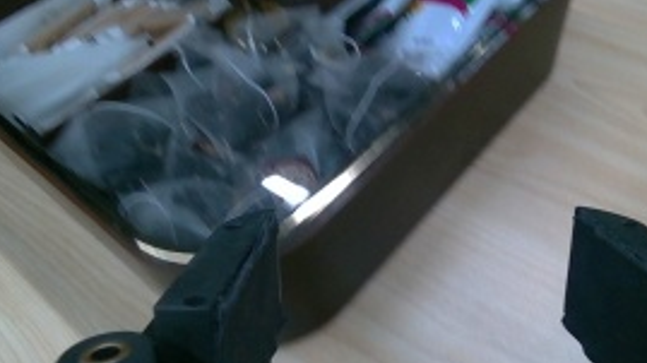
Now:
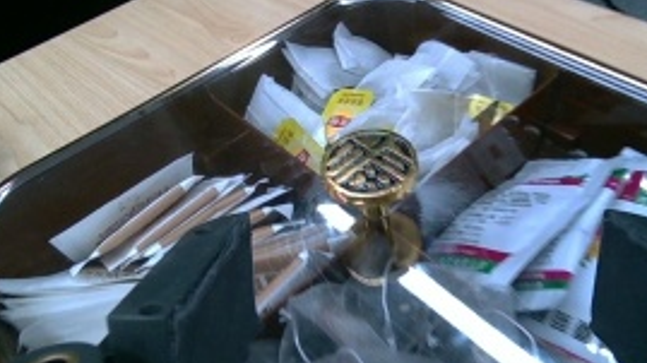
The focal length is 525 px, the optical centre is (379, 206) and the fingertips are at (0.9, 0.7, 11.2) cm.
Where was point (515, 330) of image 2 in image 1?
[342, 37]
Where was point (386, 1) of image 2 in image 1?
out of view
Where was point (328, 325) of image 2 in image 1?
[209, 52]
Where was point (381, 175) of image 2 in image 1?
out of view
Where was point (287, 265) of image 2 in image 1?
[178, 24]
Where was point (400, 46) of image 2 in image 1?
out of view
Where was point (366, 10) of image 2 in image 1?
out of view
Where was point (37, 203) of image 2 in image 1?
out of view
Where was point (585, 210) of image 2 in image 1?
out of view
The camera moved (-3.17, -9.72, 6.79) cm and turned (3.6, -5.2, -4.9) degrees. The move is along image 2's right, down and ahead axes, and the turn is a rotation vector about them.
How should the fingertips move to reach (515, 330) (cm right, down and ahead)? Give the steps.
Same point in image 1: (342, 37)
Lens distortion: small
Corrected for the turn = (342, 37) rotated by (-3.6, 5.2, 4.9) degrees = (403, 72)
Parallax in y = 72 − 330 = -258 px
Pixels from centre = 72 − 206 = -134 px
Depth = (focal length × move down − pixels from centre × move ahead) ÷ parallax = (525 × (-9.72) − (-134) × 6.79) ÷ (-258) = (-5103 − (-909.86)) ÷ (-258) = -4193.14 ÷ (-258) = 16.3 cm
Right of the camera = (x − centre x) × depth ÷ focal length = (515 − 379) × 16.3 ÷ 525 = 4.2 cm
Down from the camera = (y − centre y) × depth ÷ focal length = (330 − 206) × 16.3 ÷ 525 = 3.8 cm
From the fingertips = (right, down, depth) − fingertips = (4.2, 3.8, 16.3) − (0.9, 0.7, 11.2) = (3.3, 3.1, 5.1) cm
Would closing now pinch that exact spot? no
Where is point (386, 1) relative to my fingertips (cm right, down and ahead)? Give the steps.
Same point in image 1: out of view, so can't triangulate
Depth ≈ 29.5 cm
Right of the camera = (x − centre x) × depth ÷ focal length = (386 − 379) × 29.5 ÷ 525 = 0.4 cm
Down from the camera = (y − centre y) × depth ÷ focal length = (1 − 206) × 29.5 ÷ 525 = -11.5 cm
From the fingertips = (right, down, depth) − fingertips = (0.4, -11.5, 29.5) − (0.9, 0.7, 11.2) = (-0.5, -12.2, 18.3) cm
Would closing now pinch that exact spot? no
